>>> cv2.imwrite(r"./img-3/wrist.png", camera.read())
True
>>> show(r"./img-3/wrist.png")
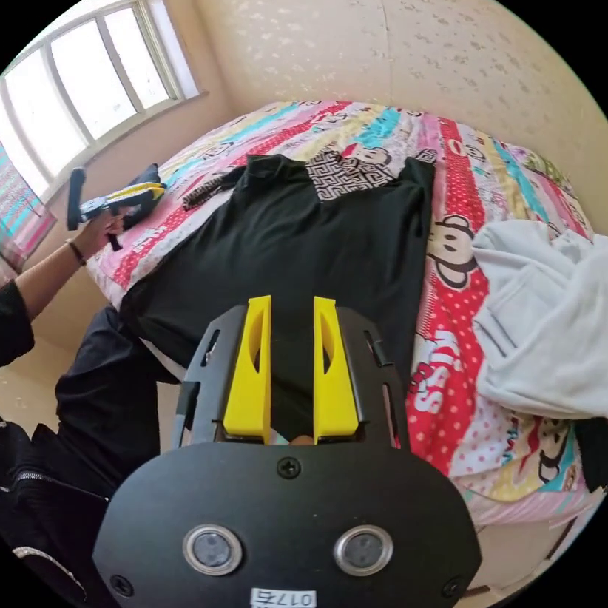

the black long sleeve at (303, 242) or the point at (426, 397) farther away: the black long sleeve at (303, 242)
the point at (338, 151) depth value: 54.7 centimeters
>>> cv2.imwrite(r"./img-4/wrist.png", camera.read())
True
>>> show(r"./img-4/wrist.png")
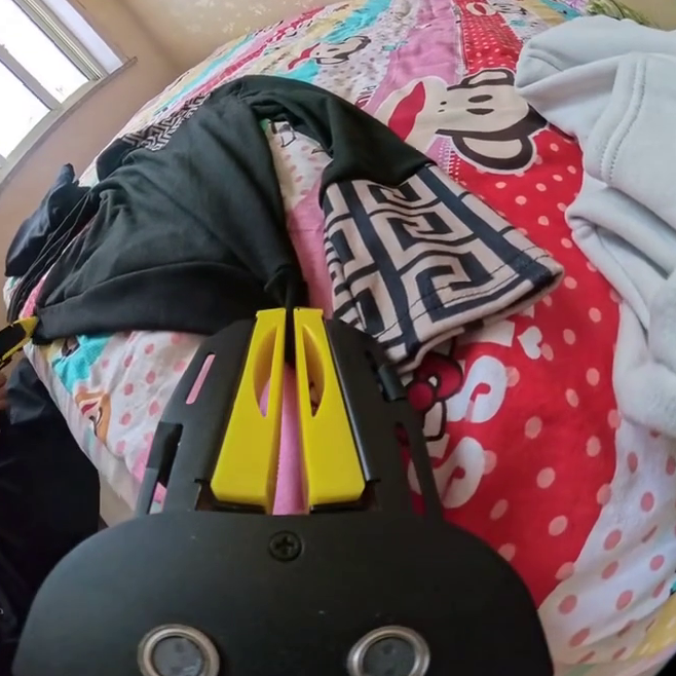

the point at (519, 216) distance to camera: 15.1 centimeters
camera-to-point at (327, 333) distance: 10.6 centimeters
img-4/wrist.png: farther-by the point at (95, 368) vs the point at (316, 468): 11.6 centimeters
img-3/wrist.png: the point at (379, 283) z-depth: 30.8 centimeters
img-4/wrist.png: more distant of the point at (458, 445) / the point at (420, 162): the point at (420, 162)
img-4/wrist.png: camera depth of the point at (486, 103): 20.0 centimeters
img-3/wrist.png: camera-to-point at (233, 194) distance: 44.0 centimeters
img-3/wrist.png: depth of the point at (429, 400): 19.5 centimeters
